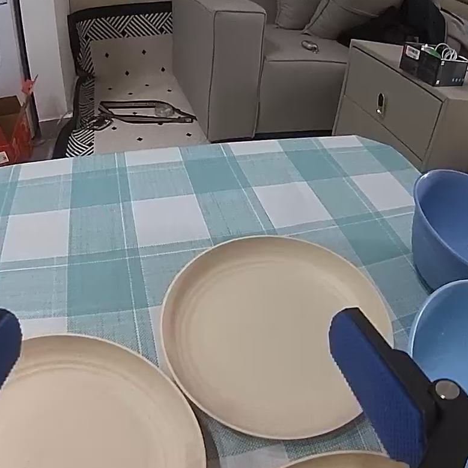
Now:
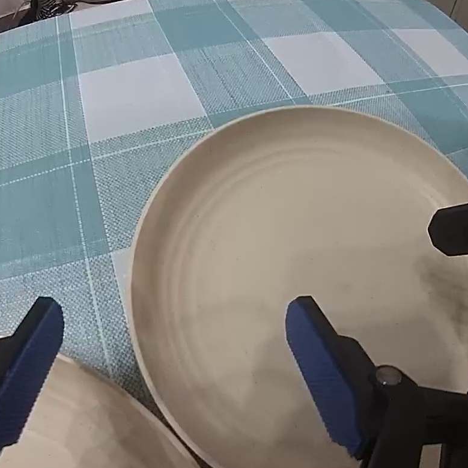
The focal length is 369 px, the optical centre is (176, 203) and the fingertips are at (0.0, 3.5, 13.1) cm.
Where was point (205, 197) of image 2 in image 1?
[204, 283]
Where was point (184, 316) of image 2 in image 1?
[186, 345]
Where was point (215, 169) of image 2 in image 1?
[211, 268]
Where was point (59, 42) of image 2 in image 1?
[118, 174]
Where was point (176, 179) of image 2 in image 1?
[188, 272]
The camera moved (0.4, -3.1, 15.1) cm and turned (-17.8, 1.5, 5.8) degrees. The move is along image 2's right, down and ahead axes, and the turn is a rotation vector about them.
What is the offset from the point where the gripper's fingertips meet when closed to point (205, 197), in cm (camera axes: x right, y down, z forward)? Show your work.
Same point in image 1: (204, 283)
Lens distortion: too large to triangulate
Depth ≈ 18.8 cm
Right of the camera = (x − centre x) × depth / focal length = (205 − 176) × 18.8 / 369 = 1.5 cm
Down from the camera = (y − centre y) × depth / focal length = (197 − 203) × 18.8 / 369 = -0.3 cm
Offset = (right, down, depth) − fingertips = (1.5, -0.3, 18.8) − (0.0, 3.5, 13.1) = (1.5, -3.8, 5.7) cm
Is that point where the fingertips would close? no
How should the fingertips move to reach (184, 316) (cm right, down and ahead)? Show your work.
Same point in image 1: (186, 345)
Lens distortion: too large to triangulate
Depth ≈ 16.2 cm
Right of the camera = (x − centre x) × depth / focal length = (184 − 176) × 16.2 / 369 = 0.4 cm
Down from the camera = (y − centre y) × depth / focal length = (316 − 203) × 16.2 / 369 = 5.0 cm
Offset = (right, down, depth) − fingertips = (0.4, 5.0, 16.2) − (0.0, 3.5, 13.1) = (0.4, 1.5, 3.1) cm
Is that point where the fingertips would close? no
